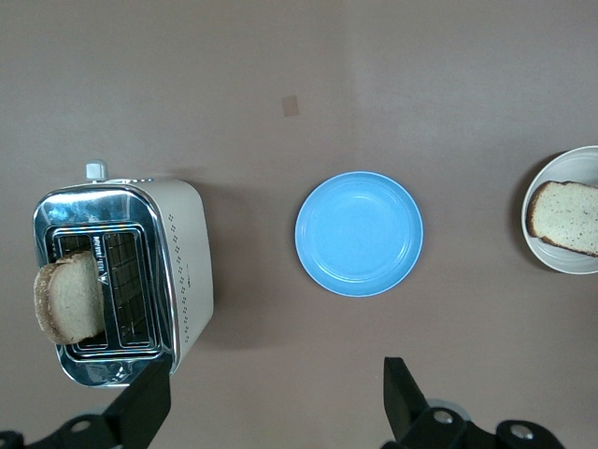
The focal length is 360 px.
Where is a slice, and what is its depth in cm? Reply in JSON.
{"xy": [69, 298], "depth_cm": 39.7}
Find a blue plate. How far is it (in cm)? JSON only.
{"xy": [360, 228], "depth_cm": 57.6}
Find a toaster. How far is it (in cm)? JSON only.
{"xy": [142, 228], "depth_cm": 40.8}
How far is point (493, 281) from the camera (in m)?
0.596
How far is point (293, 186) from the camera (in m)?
0.577
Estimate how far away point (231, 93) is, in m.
0.556
